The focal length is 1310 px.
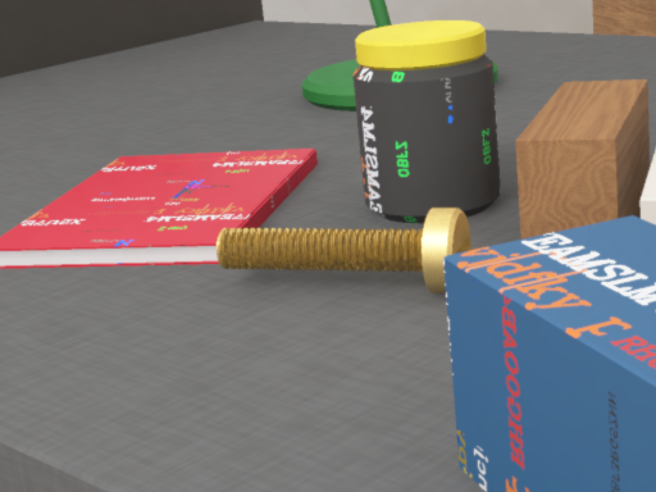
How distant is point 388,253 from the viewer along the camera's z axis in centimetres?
58.4

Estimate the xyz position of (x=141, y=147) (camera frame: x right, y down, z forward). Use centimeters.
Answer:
(-13.3, -7.0, 94.1)

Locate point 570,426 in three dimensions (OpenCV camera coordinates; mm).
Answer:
(64, 47, 344)

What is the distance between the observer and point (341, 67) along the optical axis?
3.524 feet

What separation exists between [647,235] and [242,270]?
282 millimetres

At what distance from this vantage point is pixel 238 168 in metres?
0.81

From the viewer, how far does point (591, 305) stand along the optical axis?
0.35m

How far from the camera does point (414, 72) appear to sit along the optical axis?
2.188 ft

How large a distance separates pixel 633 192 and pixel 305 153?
25.2 cm

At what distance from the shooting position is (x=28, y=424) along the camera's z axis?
1.627 feet

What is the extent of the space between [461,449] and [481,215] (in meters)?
0.29

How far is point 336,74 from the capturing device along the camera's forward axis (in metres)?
1.04

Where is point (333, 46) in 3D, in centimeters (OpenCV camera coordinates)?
(0.6, -19.7, 129.8)

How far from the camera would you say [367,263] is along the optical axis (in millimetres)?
590

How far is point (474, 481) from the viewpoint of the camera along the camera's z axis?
1.363 feet
